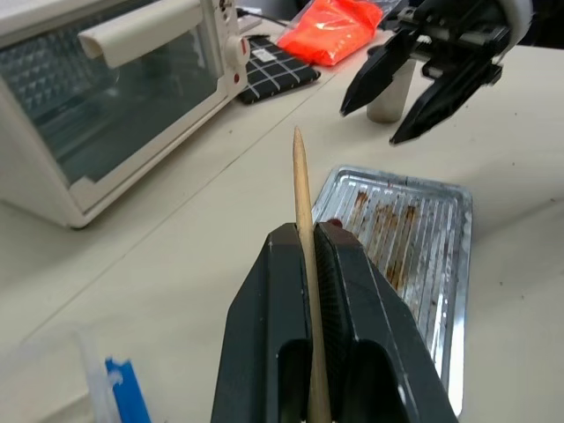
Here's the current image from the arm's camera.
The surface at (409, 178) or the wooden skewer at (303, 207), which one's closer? wooden skewer at (303, 207)
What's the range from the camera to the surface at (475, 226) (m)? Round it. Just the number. 0.31
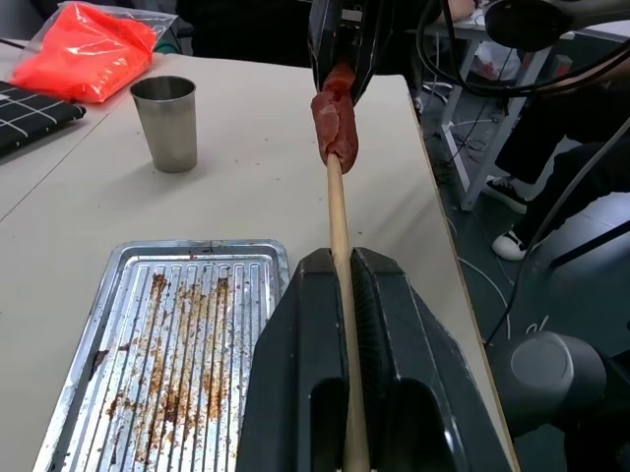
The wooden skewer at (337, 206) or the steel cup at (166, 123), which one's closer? wooden skewer
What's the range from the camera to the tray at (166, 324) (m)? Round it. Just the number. 0.27
